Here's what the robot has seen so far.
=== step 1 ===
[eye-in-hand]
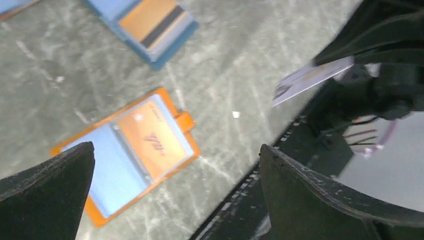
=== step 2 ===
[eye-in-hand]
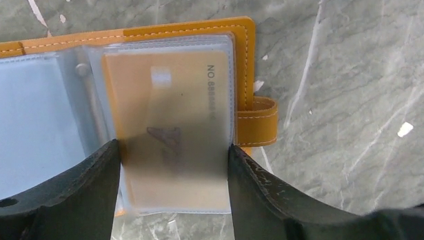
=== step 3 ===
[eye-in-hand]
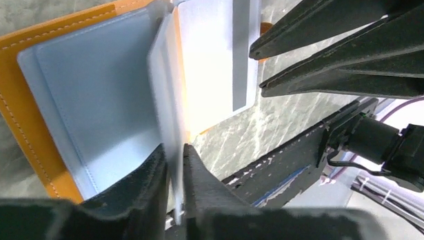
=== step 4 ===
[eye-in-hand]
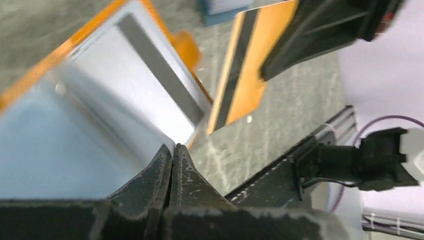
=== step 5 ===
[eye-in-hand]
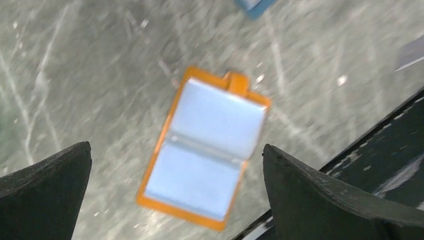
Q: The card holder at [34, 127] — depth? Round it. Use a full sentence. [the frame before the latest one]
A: The distance between the lens and the card holder at [34, 127] is 5 inches.
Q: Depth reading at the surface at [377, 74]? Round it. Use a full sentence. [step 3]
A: Looking through the camera, the surface at [377, 74] is about 6 inches away.
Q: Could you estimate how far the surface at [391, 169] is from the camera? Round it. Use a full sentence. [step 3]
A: Looking through the camera, the surface at [391, 169] is about 17 inches away.
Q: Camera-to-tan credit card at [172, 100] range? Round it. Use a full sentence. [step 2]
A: The tan credit card at [172, 100] has a depth from the camera of 5 inches.
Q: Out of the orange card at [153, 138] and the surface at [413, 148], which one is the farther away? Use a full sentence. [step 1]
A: Of the orange card at [153, 138] and the surface at [413, 148], the camera is farther from the surface at [413, 148].
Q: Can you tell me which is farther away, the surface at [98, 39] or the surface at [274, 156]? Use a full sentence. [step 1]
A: As for the surface at [98, 39] and the surface at [274, 156], the farther away is the surface at [98, 39].
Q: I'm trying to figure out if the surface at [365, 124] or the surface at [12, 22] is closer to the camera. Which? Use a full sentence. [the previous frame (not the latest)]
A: Looking at the surface at [365, 124] and the surface at [12, 22], the camera sits closer to the surface at [12, 22].
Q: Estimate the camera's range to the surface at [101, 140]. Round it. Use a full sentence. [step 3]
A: Looking through the camera, the surface at [101, 140] is about 6 inches away.
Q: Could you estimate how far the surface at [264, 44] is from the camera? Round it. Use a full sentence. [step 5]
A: The z-distance from the camera to the surface at [264, 44] is 14 inches.
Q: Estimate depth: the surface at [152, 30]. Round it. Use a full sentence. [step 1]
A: The camera's distance to the surface at [152, 30] comes out to 15 inches.
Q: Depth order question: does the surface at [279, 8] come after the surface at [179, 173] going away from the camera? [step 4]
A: Yes.
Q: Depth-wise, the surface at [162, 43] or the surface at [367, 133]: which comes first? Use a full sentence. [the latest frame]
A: Weighing the surface at [162, 43] against the surface at [367, 133] for camera distance, the nearer is the surface at [162, 43].
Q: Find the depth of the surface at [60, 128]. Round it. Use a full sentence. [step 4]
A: Looking through the camera, the surface at [60, 128] is about 6 inches away.
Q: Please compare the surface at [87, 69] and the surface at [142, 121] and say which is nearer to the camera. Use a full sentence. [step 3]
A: Of the surface at [87, 69] and the surface at [142, 121], the camera is closer to the surface at [87, 69].
